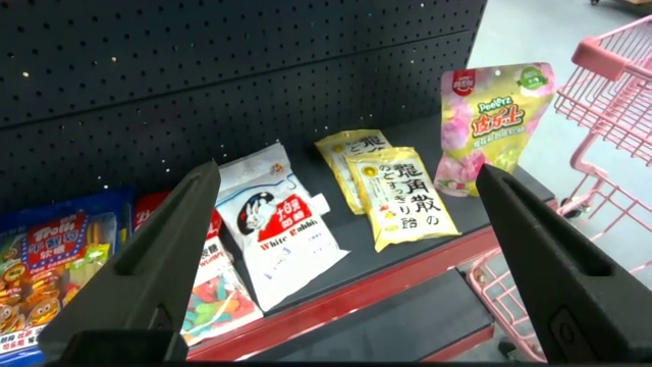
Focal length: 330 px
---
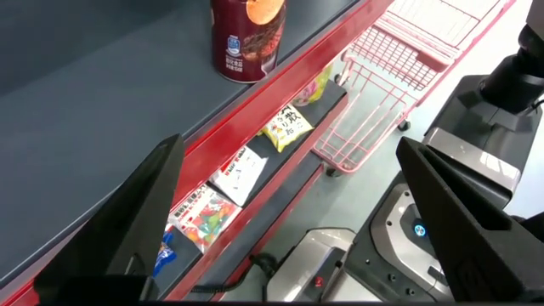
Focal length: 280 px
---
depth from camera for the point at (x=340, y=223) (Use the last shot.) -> approx. 1.253 metres
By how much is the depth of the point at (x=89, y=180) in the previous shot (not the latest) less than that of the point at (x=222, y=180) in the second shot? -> 0.121 metres
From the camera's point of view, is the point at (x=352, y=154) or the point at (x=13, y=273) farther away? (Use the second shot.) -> the point at (x=352, y=154)
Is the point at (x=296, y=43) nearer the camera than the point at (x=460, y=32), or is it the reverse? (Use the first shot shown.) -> the point at (x=296, y=43)
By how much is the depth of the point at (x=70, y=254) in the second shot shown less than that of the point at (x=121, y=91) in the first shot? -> 0.380 metres
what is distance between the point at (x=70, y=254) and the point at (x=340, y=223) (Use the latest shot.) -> approx. 1.265 metres
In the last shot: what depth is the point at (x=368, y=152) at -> approx. 1.335 metres
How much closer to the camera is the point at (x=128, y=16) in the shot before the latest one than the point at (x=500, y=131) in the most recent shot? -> 0.067 metres
